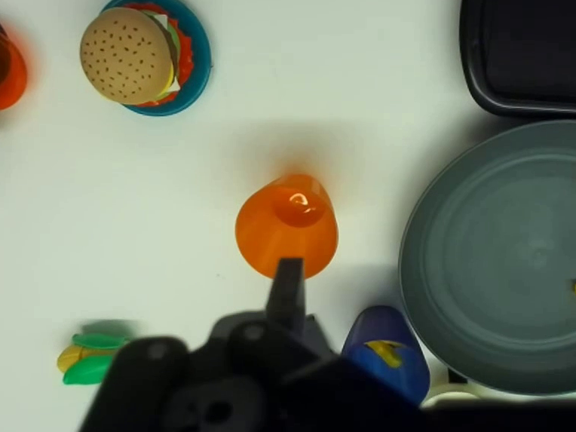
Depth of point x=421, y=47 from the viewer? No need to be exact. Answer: 43 cm.
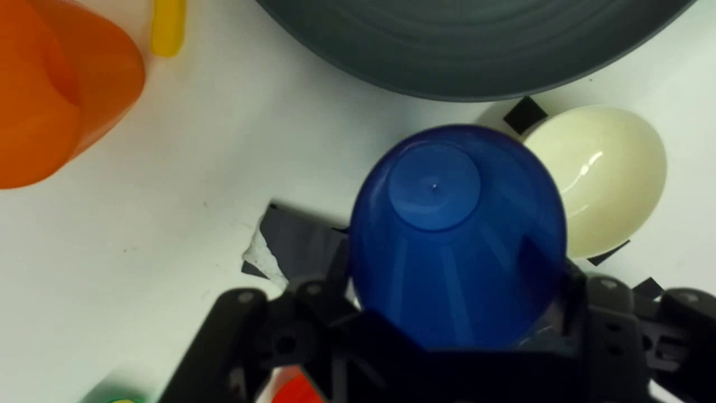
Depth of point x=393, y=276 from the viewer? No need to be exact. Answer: 15 cm.
